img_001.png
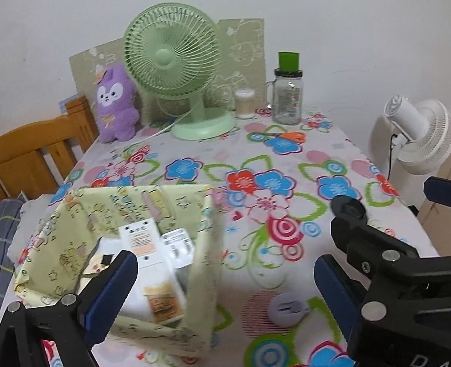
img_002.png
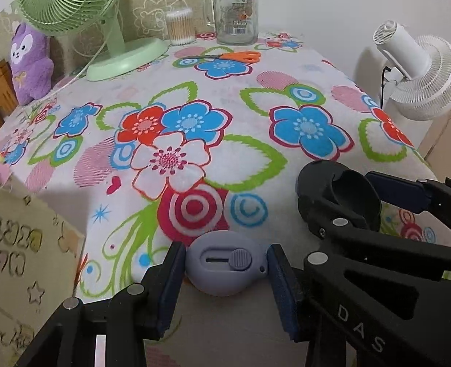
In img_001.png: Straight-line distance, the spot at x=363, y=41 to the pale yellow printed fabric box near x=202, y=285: 821 millimetres.
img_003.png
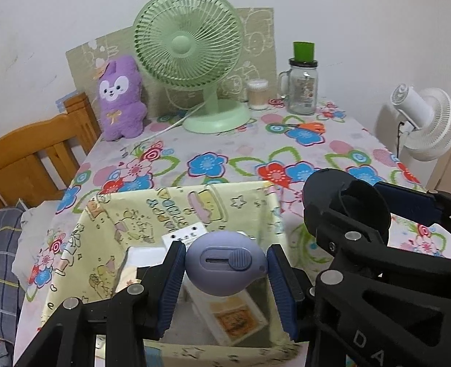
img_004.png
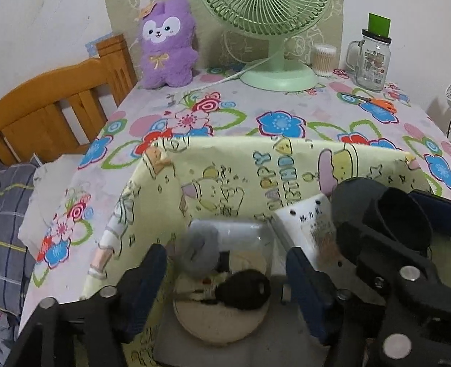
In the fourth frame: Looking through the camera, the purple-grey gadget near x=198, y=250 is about 180 millimetres away.
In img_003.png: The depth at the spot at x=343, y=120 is 504 millimetres.
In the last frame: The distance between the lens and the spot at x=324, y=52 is 421 millimetres.
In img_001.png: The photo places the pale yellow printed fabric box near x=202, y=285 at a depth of 152 millimetres.
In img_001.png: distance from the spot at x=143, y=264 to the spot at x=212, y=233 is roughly 80 millimetres
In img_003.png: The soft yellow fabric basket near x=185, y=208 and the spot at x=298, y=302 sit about 175 millimetres from each other.
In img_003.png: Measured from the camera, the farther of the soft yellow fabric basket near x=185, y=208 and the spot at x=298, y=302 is the soft yellow fabric basket near x=185, y=208.
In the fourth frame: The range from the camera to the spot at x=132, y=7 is 395 millimetres.
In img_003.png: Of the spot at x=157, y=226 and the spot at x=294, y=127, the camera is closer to the spot at x=157, y=226.
